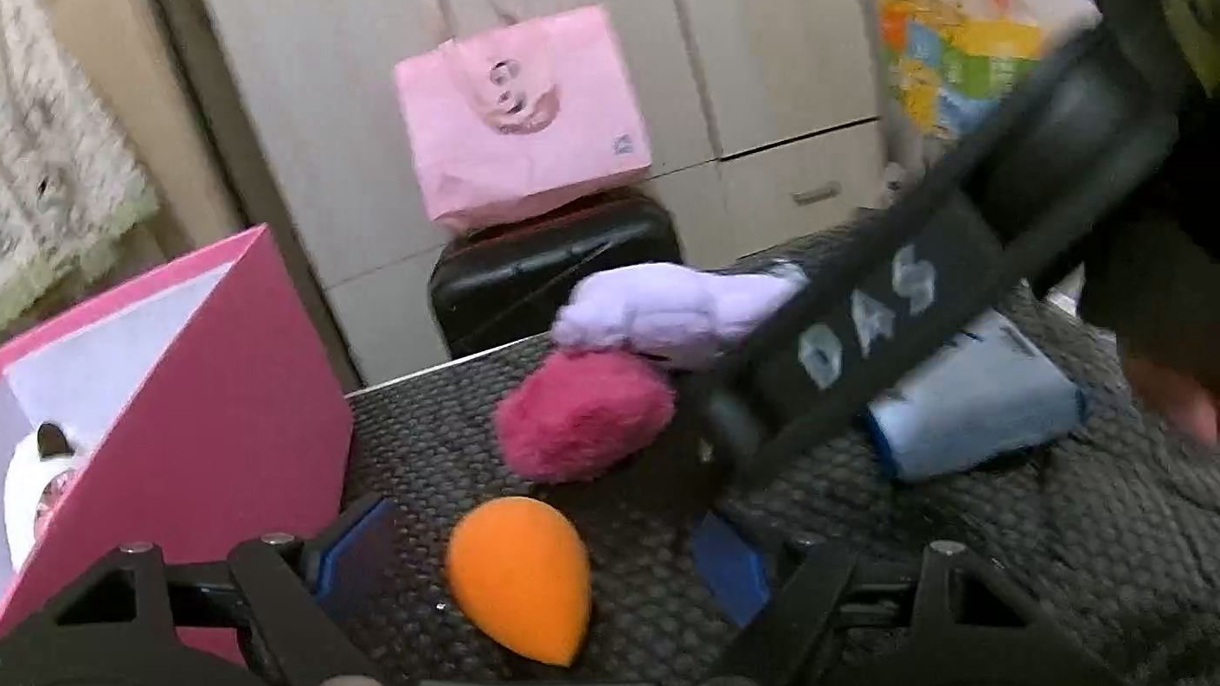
the pink box depth = 16cm
range the pink box @ [183, 410] to the magenta fluffy puff @ [584, 414] = 13cm
depth to the magenta fluffy puff = 21cm
deeper object, the lilac plush toy vs the blue-and-white tissue pack = the lilac plush toy
the orange egg-shaped sponge width across = 4cm
